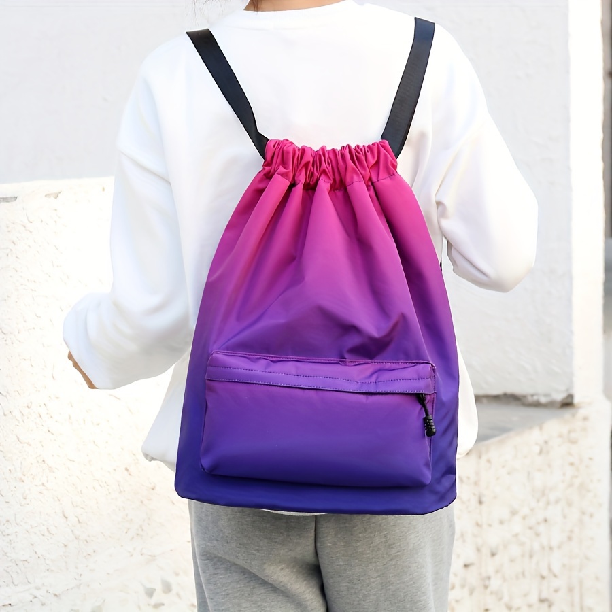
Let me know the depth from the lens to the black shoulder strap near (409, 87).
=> Around 156.1 centimeters.
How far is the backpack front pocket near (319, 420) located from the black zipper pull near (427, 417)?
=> About 12.4 centimeters apart.
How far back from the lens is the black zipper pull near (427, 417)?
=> 149.0 centimeters, roughly.
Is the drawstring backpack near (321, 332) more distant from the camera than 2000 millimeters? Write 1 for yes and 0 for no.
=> 0
